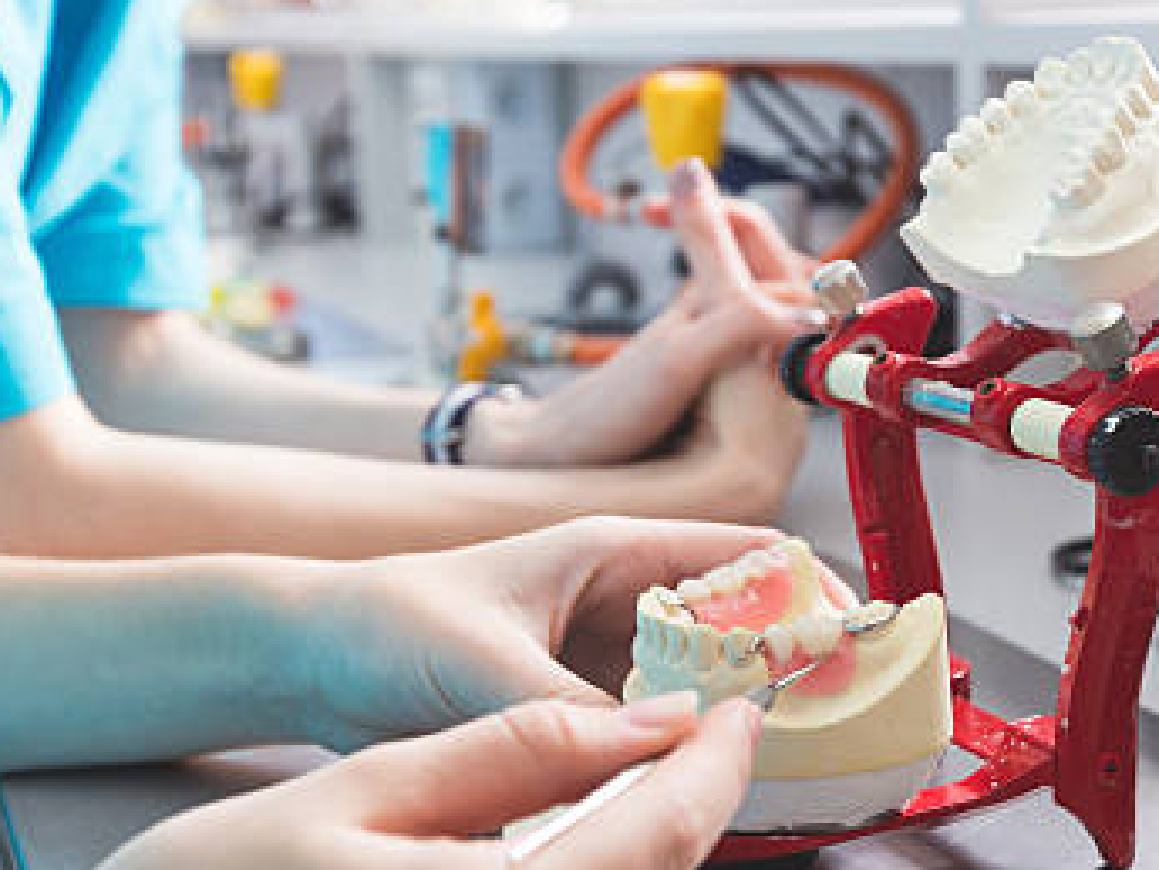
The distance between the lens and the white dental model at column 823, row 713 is 530 millimetres.
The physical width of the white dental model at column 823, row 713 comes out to 68 millimetres.
